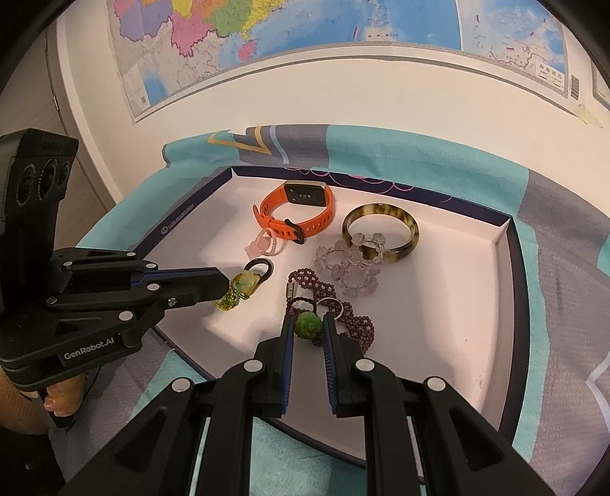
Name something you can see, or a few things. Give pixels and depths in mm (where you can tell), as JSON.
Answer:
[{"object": "green rose ring", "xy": [310, 324]}, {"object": "tray", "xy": [507, 267], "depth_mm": 124}, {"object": "clear bead bracelet", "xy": [351, 267]}, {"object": "map", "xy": [305, 30]}, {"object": "tortoiseshell bangle", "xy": [381, 209]}, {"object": "purple bead bracelet", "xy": [324, 289]}]

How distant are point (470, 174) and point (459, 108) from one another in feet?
0.250

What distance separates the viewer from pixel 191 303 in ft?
0.399

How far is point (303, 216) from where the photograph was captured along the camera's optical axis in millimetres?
209

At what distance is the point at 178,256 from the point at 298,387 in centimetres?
16.6

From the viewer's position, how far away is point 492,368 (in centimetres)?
9.6

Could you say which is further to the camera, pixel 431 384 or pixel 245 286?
pixel 245 286

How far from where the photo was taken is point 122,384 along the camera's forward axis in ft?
0.407

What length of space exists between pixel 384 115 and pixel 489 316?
23.7 centimetres

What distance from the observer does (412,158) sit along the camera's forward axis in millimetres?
226

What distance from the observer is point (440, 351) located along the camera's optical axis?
11.3 cm

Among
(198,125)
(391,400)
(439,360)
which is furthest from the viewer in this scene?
(198,125)

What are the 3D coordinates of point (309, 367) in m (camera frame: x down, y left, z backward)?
(0.058, -0.002, -0.123)

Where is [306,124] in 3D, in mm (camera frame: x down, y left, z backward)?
(-188, -1, -277)

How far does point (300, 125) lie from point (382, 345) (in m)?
0.287

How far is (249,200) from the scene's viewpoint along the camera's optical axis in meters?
0.243

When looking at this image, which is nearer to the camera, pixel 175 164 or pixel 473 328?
pixel 473 328

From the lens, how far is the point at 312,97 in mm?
248
